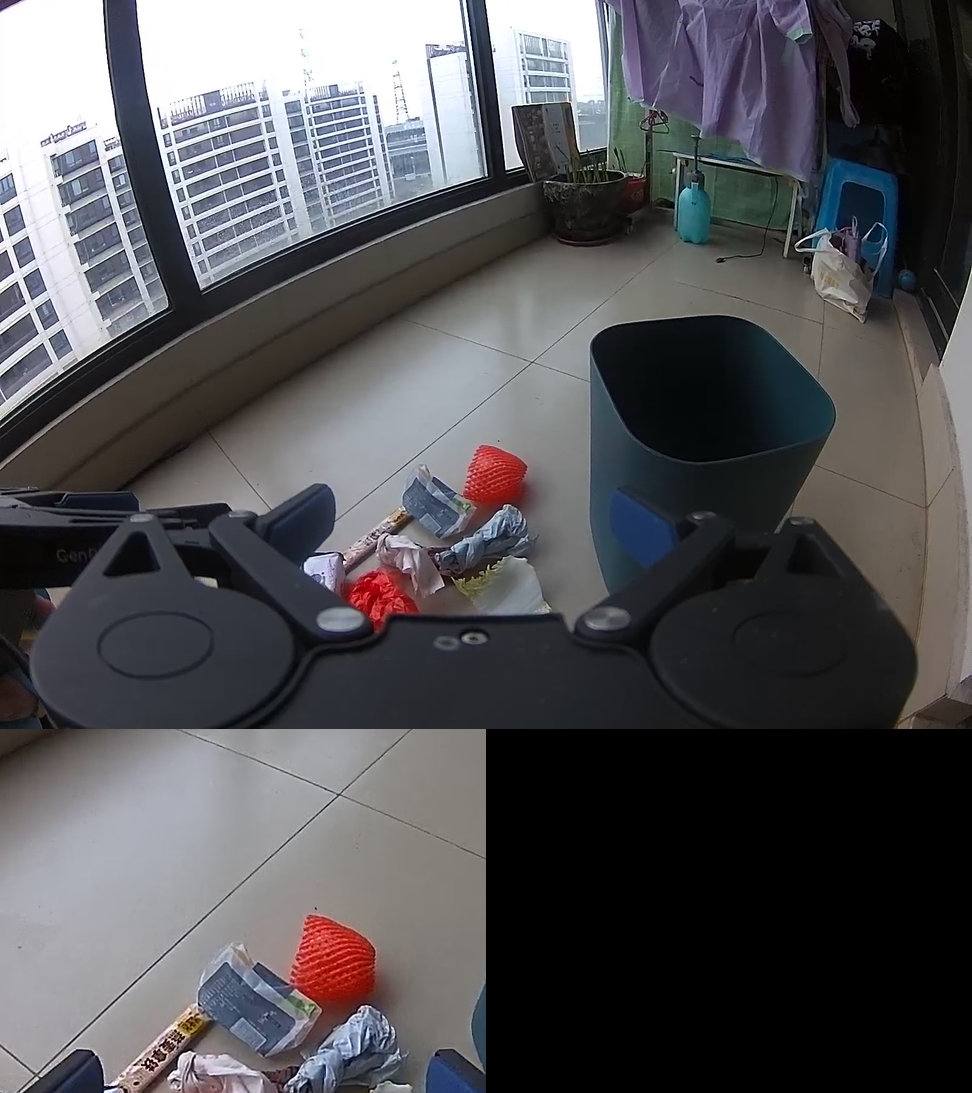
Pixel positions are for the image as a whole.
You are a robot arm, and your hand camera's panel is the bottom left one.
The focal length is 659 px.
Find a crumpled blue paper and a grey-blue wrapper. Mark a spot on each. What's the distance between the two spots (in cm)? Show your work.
Crumpled blue paper: at (346, 1051), depth ≈ 58.8 cm
Grey-blue wrapper: at (254, 999), depth ≈ 61.8 cm
Offset across the image ≈ 9.6 cm
Depth offset = 61.8 − 58.8 = 3.0 cm
Total distance = √(offset across the image² + depth offset²) = √(9.6² + 3.0²) = 10.1 cm
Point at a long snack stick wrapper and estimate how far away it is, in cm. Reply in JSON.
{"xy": [159, 1051], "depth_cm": 60.7}
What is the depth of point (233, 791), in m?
0.943
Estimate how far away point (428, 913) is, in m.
0.790
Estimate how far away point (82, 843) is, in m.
0.832
